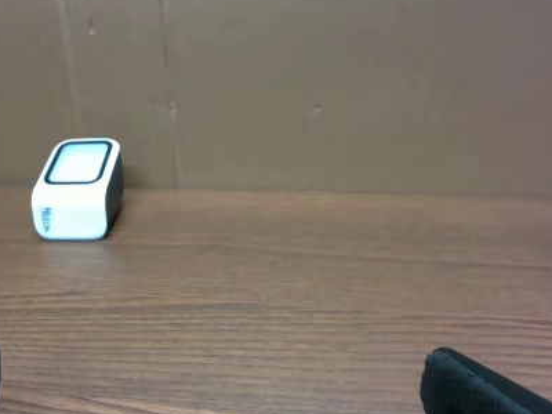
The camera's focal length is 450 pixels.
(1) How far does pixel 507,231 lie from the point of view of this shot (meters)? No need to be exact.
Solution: 0.54 meters.
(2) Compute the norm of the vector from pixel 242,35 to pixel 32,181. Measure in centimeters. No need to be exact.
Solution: 39 centimeters.
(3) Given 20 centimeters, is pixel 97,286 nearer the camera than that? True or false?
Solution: False.
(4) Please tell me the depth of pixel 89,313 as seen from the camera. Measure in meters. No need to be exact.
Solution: 0.38 meters.
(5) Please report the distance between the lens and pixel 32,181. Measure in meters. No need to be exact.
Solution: 0.65 meters.
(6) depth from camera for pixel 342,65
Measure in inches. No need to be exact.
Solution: 22 inches.
